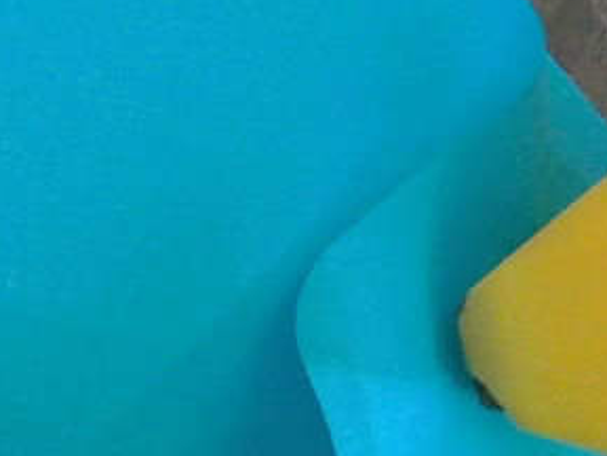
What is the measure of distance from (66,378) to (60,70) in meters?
0.034

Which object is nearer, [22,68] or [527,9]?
[22,68]

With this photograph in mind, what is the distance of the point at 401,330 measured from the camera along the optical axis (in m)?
0.101

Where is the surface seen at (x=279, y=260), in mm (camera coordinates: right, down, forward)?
(-3, 4, 98)

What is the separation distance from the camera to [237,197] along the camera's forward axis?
0.321ft

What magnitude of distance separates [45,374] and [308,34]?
5.2 cm

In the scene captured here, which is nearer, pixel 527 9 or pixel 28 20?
pixel 28 20

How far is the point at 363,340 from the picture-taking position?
9.9 cm

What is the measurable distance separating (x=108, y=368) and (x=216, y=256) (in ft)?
0.056

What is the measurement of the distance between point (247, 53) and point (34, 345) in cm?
4.2

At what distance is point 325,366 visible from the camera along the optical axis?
0.097m

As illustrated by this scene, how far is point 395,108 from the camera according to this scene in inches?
4.27

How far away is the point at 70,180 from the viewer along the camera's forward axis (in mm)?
91

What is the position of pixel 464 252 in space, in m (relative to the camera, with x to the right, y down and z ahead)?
(0.021, 0.003, 0.107)

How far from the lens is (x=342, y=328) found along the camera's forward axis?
3.88 inches

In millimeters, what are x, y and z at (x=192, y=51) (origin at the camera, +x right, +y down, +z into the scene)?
(-13, -21, 100)

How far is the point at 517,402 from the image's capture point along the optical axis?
3.62 inches

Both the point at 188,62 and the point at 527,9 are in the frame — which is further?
the point at 527,9

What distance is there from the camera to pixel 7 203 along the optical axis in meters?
0.088

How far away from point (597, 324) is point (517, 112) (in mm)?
43

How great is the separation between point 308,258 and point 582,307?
33 millimetres
